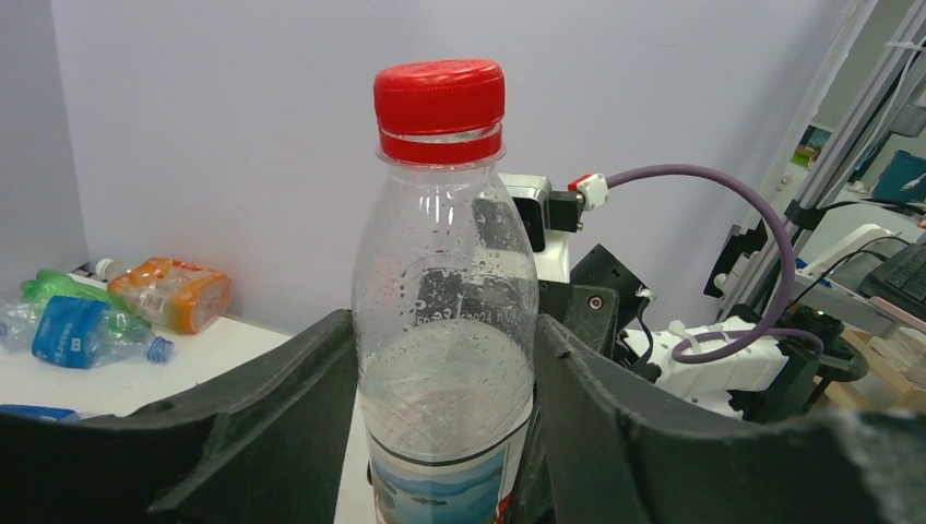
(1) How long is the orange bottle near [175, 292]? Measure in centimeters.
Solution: About 20.2 cm
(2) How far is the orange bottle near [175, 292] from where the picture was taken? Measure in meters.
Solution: About 0.692 m
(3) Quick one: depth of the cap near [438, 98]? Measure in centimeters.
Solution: About 10.3 cm
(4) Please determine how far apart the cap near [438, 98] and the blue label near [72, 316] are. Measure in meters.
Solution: About 0.721 m
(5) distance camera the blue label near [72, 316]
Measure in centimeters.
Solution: About 61.0 cm
